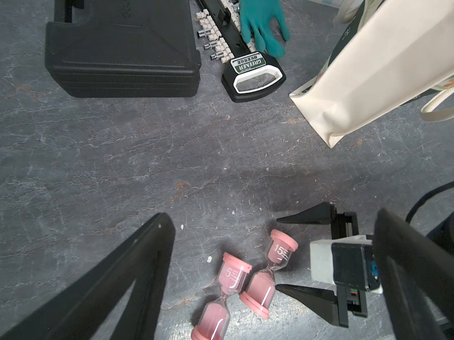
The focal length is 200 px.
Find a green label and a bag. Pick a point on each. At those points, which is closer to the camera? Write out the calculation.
Green label: at (250, 62), depth ~ 37.8 cm
Bag: at (409, 53), depth ~ 23.5 cm
Comparison: 23.5 < 37.8
Closer: bag
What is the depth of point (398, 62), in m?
0.25
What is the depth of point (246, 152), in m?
0.37
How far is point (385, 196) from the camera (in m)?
0.41
